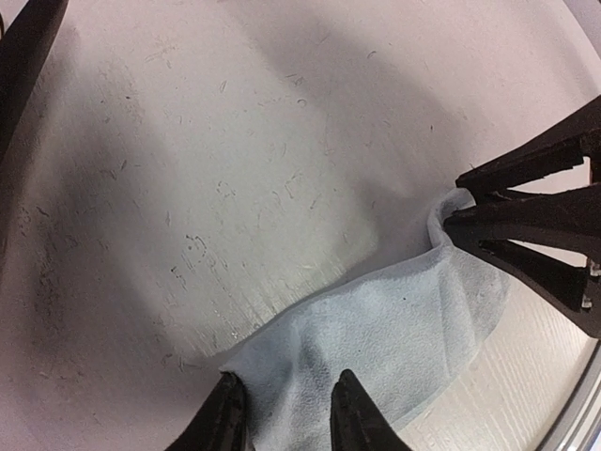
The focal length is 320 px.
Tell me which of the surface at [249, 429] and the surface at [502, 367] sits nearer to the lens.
the surface at [249, 429]
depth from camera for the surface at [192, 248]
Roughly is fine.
100 mm
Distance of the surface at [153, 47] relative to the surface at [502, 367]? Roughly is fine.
216 mm
